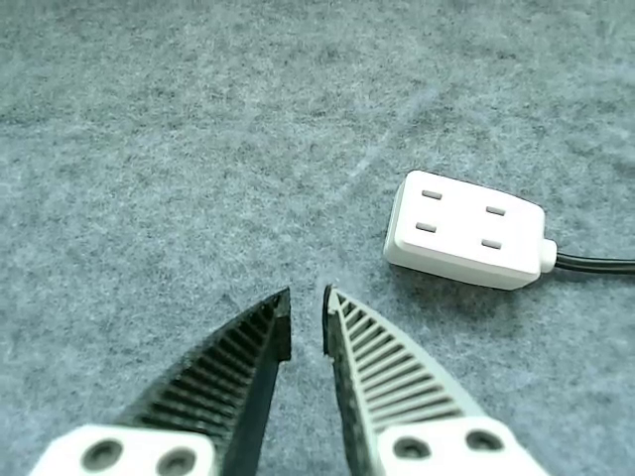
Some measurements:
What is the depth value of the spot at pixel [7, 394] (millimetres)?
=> 149 millimetres.
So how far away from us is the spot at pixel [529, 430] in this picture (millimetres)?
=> 140 millimetres.
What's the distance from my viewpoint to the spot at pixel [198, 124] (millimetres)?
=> 177 millimetres.
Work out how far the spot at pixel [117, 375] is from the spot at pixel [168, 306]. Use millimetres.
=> 27 millimetres.
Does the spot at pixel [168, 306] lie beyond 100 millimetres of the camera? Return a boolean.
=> True
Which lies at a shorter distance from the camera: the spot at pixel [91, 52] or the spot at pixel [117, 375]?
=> The spot at pixel [117, 375].
